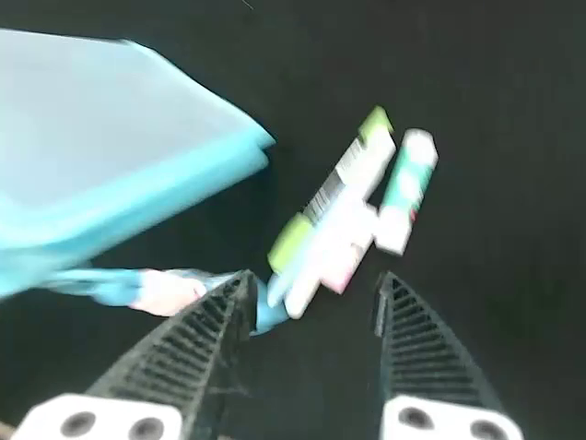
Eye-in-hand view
(1) distance camera the green-capped marker seen at (334,188)
Give it in centimetres. Round it. Say it as you would aloud.
Solution: thirty centimetres
(2) In this picture, how far from the camera is point (347,72), in centimetres? Round it. Say it as you would aloud.
Solution: thirty-one centimetres
(3) In this picture, how far from the camera is point (569,189), in centimetres? Round it. Say it as you would aloud.
Solution: thirty-two centimetres
(4) Find the distance between point (513,263) and the camera. Give it in centimetres. Round it. Say it as you would aloud.
Solution: thirty-one centimetres
(5) Along the viewing direction, how far away is point (112,350), in centimetres? Round it. Say it as you would aloud.
Solution: twenty-nine centimetres
(6) Tell me the distance between the camera and point (549,76). Give it in centimetres. Round it. Say it as you would aloud.
Solution: thirty-two centimetres
(7) What's the as-the-crow-flies distance from the green-capped marker seen at (334,188) to point (112,350), in centimetres? Round it. Say it as you would aloud.
Solution: nineteen centimetres
